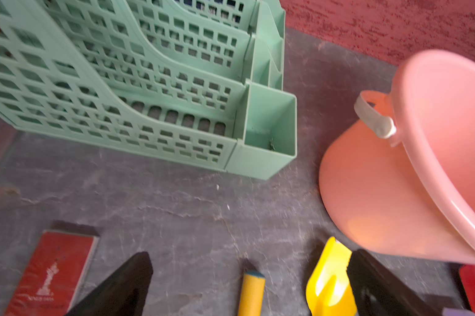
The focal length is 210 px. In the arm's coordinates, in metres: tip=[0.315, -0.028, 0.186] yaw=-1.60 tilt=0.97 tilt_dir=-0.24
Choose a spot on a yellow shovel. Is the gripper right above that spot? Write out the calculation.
Yellow shovel: pixel (329, 294)
Going straight down, the gripper lands at: (206, 257)
Offset right in the image ~ 0.159 m
Offset up in the image ~ -0.041 m
Image right, in the arm's axes = (cos(yaw), sin(yaw)) = (cos(-1.60), sin(-1.60)) = (-0.029, -1.000)
Image up, in the arm's axes = (-sin(yaw), cos(yaw)) = (1.000, -0.029)
Move = offset right * image right + offset up * image up = 0.159 * (-0.029, -1.000) + (-0.041) * (1.000, -0.029) = (-0.046, -0.158) m
Goal = tip + move = (0.315, -0.028) + (-0.046, -0.158) = (0.269, -0.186) m
Length of the move = sqrt((-0.046)**2 + (-0.158)**2) = 0.165 m
Lined up (within 0.02 m)? 0.165 >= 0.02, so no
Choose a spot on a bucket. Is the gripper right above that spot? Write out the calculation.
Bucket: pixel (433, 174)
Going straight down, the gripper lands at: (206, 257)
Offset right in the image ~ 0.134 m
Offset up in the image ~ 0.048 m
Image right, in the arm's axes = (cos(yaw), sin(yaw)) = (cos(-1.60), sin(-1.60)) = (-0.029, -1.000)
Image up, in the arm's axes = (-sin(yaw), cos(yaw)) = (1.000, -0.029)
Move = offset right * image right + offset up * image up = 0.134 * (-0.029, -1.000) + 0.048 * (1.000, -0.029) = (0.044, -0.135) m
Goal = tip + move = (0.315, -0.028) + (0.044, -0.135) = (0.359, -0.163) m
Length of the move = sqrt(0.044**2 + (-0.135)**2) = 0.142 m
Lined up (within 0.02 m)? 0.142 >= 0.02, so no
